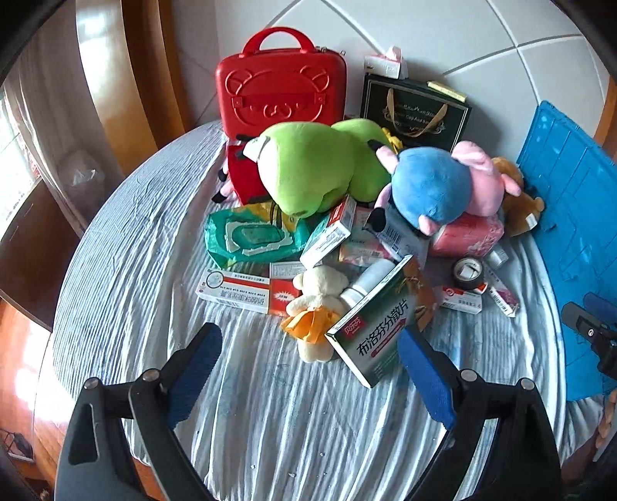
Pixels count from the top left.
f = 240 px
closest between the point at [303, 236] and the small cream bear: The small cream bear
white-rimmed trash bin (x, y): Not in frame
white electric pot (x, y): White electric pot not visible
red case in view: Yes
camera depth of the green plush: 0.261 meters
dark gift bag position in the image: [417, 112]
